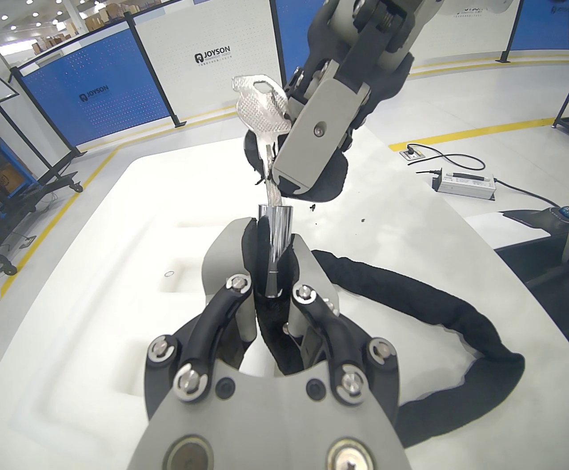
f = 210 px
What's the distance from my viewpoint to the white perforated partition panel near [212, 57]? Roughly is fine.
Approx. 230 centimeters
Say the depth of the spot at [480, 107]. Roughly is fine.
Approx. 174 centimeters
Estimate depth: the blue perforated partition panel near [95, 92]. Roughly is fine.
Approx. 239 centimeters
Compute the depth of the spot at [252, 46] in camera coordinates. Roughly is fine.
Approx. 227 centimeters
Checking: how far is the blue perforated partition panel near [95, 92] from the spot at [266, 58]? Roughly is fine.
Approx. 210 centimeters
Now determine: the spot at [407, 156] or the spot at [266, 58], which is farther from the camera?
The spot at [266, 58]
